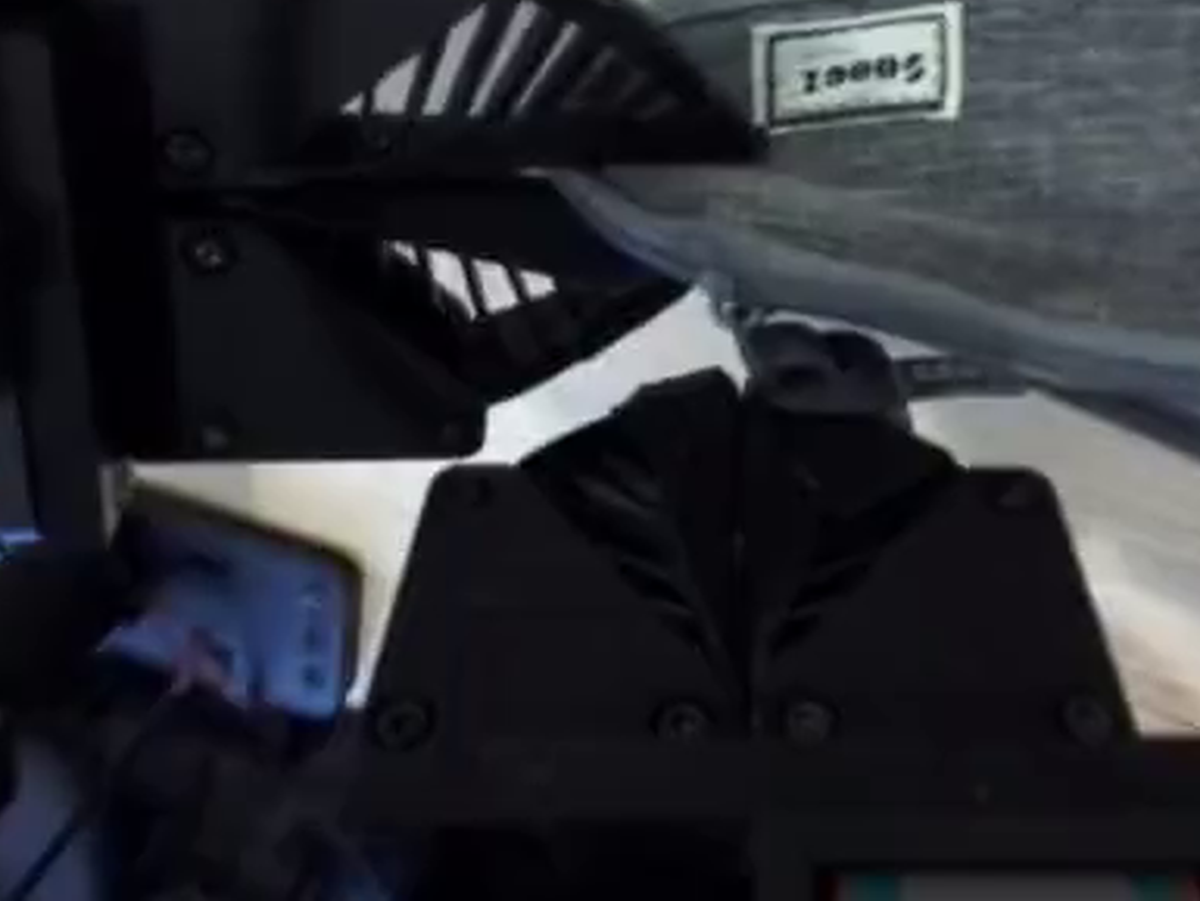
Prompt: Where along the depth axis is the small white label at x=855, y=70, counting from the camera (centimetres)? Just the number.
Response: 19.6

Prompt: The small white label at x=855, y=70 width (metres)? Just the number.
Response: 0.019

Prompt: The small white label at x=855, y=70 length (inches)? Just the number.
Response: 1.4

